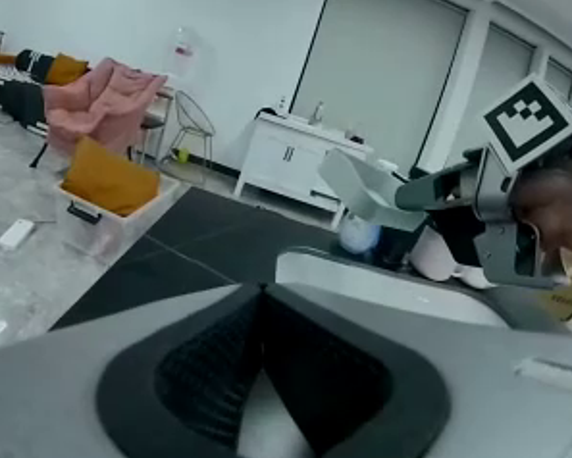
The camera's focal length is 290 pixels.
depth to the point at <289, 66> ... 2.54 metres
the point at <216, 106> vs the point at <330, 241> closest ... the point at <330, 241>
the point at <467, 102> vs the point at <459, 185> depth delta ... 2.42 metres
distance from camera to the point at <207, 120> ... 2.70 metres
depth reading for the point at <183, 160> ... 2.79 metres
